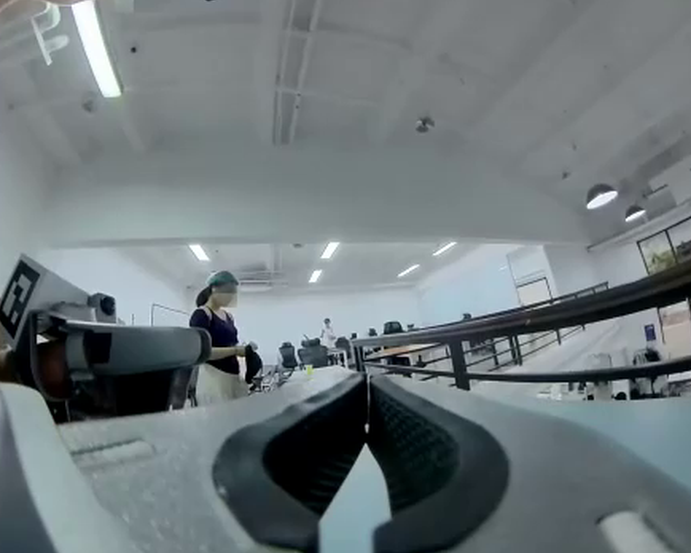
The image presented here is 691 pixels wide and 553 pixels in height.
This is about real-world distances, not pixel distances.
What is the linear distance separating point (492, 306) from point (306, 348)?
4846 mm

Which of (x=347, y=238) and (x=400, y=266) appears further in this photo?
(x=400, y=266)

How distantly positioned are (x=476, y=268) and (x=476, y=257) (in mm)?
334

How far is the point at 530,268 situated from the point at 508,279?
27.15 inches

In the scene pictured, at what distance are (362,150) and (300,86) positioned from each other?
137.7 centimetres

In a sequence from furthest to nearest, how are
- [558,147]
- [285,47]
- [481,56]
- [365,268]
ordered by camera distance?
[365,268] → [558,147] → [481,56] → [285,47]

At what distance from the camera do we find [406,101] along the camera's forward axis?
9.036ft

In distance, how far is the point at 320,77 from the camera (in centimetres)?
228.0

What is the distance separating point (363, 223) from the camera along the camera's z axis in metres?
3.075

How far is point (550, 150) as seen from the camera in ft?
11.503

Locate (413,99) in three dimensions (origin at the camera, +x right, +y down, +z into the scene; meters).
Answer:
(0.903, -2.408, 2.727)

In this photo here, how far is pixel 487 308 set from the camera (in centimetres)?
584.6

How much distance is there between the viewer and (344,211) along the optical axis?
3.037 metres

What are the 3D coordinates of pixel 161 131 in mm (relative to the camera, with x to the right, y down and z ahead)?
(-2408, -1812, 2399)

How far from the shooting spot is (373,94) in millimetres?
2591

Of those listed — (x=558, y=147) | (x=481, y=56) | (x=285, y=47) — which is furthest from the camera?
(x=558, y=147)

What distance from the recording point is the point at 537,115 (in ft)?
9.250

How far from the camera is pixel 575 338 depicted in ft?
13.011

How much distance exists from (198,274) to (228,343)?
222.29 inches

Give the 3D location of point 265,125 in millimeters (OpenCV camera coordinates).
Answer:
(-1019, -1851, 2600)

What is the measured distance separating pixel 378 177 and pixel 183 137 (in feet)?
9.027

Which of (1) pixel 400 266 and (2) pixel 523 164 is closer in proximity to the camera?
(2) pixel 523 164

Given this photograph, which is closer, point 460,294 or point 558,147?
point 558,147
